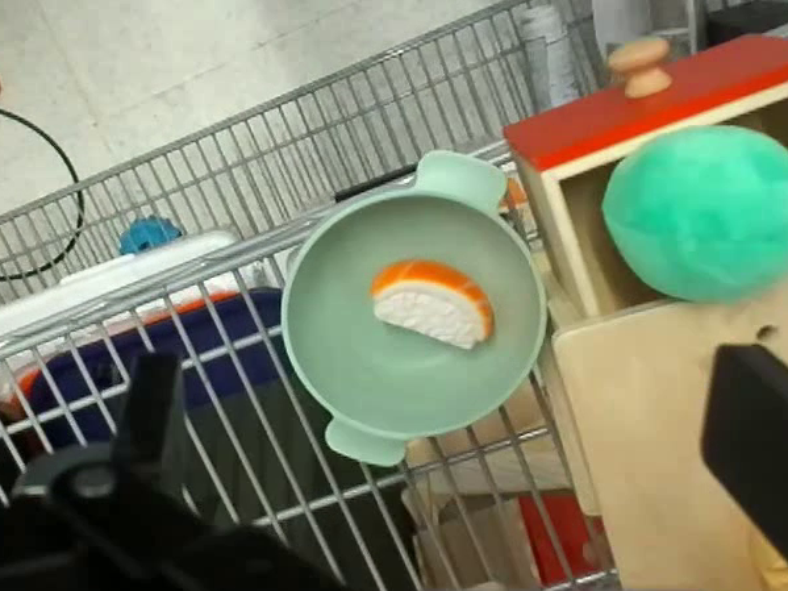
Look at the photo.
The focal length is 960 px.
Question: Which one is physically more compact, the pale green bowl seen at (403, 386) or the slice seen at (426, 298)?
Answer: the slice

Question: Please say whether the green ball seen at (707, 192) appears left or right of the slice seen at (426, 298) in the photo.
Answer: right

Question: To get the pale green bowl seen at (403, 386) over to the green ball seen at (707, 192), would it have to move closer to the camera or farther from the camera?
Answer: closer

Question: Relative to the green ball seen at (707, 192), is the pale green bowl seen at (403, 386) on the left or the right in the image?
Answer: left

